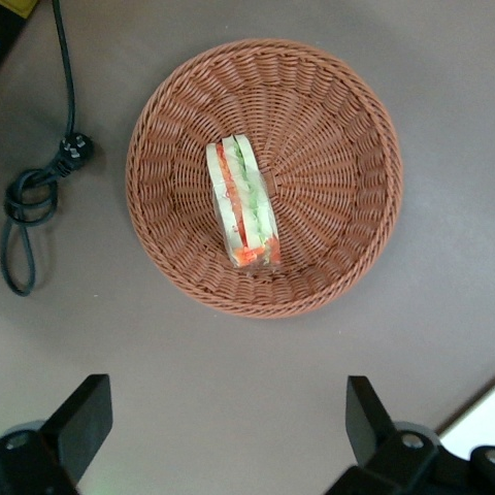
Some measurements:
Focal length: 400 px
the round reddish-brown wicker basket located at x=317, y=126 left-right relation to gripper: right
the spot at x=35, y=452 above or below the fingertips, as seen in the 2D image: below
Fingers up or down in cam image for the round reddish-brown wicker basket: up
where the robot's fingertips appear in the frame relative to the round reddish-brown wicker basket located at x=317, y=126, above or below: below
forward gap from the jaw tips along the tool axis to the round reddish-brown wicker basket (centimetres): 31.2
